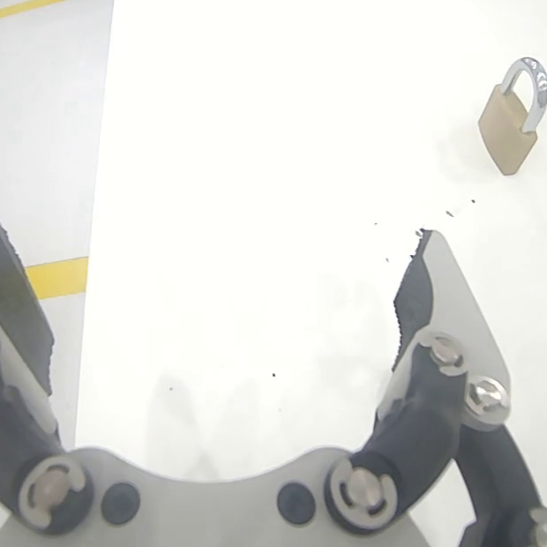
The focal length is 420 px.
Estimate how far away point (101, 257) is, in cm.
27.3
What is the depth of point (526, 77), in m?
0.284
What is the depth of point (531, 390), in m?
0.187
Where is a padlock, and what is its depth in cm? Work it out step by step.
Location: (512, 130)
Edges: (493, 161), (538, 62)
Apparent size = √((538 - 493)² + (161 - 62)²) = 109 px
Actual size ≈ 6.1 cm
Distance from the camera = focal length · actual size / apparent size = 420 · 6.1 / 109 = 23.5 cm
